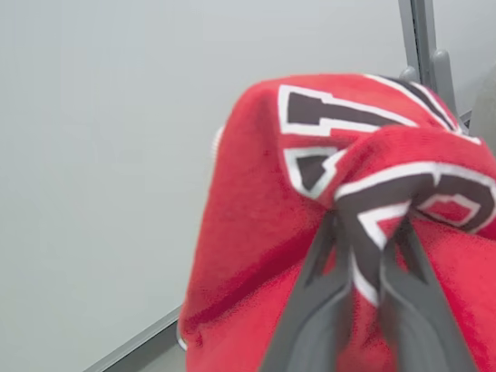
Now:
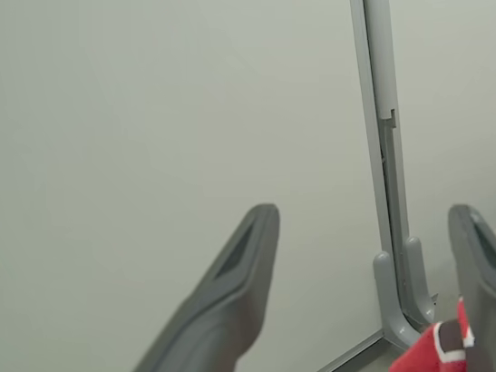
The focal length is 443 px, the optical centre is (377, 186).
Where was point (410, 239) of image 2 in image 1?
[437, 53]
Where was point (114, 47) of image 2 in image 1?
out of view
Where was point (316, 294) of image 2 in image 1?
hidden
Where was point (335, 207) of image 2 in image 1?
[354, 13]
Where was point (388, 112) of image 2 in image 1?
out of view
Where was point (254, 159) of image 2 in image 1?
out of view
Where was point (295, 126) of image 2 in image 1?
out of view
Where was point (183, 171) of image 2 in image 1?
out of view
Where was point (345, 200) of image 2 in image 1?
[366, 5]
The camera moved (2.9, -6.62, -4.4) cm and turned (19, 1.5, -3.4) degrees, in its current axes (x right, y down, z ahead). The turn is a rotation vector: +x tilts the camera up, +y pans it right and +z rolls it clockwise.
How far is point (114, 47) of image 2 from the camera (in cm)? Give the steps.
In image 1: out of view, so can't triangulate
Estimated depth ~ 49.8 cm
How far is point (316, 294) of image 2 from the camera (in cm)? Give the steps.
In image 1: hidden, so can't triangulate
Estimated depth ~ 75.2 cm
